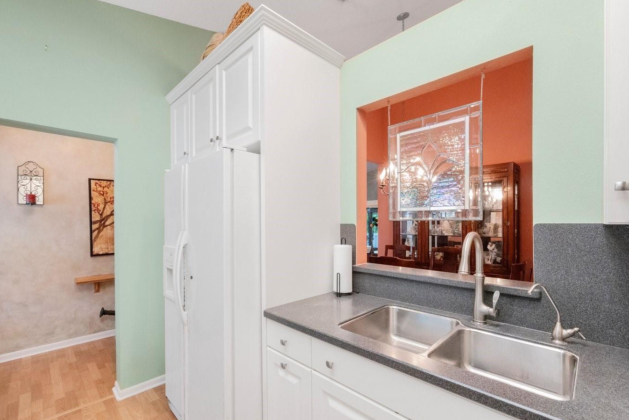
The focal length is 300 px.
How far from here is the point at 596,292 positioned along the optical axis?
1.21 metres

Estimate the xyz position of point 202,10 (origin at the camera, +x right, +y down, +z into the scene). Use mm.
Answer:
(-972, -1701, 2560)

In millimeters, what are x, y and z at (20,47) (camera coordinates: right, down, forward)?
(-2087, -1145, 2020)

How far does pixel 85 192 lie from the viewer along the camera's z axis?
11.3 ft

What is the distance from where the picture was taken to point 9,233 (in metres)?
2.95

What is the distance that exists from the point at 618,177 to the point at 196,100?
7.90 feet

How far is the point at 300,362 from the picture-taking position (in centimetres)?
141

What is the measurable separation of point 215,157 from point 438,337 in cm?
148

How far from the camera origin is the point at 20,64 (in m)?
2.01

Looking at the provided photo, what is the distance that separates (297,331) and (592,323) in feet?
3.95

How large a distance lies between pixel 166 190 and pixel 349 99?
147 cm

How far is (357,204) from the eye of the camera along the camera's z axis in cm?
205

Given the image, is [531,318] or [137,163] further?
[137,163]

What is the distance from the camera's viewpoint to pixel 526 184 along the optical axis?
12.0 feet

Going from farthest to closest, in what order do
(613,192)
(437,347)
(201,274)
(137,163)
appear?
(137,163), (201,274), (437,347), (613,192)

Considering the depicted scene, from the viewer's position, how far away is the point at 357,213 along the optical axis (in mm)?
2058

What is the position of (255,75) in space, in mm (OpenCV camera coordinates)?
(-350, -772, 1726)

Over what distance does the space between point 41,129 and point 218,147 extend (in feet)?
4.55

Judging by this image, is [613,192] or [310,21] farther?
[310,21]

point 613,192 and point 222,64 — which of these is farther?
point 222,64

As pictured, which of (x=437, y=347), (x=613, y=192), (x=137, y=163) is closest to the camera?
(x=613, y=192)

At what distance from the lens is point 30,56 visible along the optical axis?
2.05m

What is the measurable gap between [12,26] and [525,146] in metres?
4.85
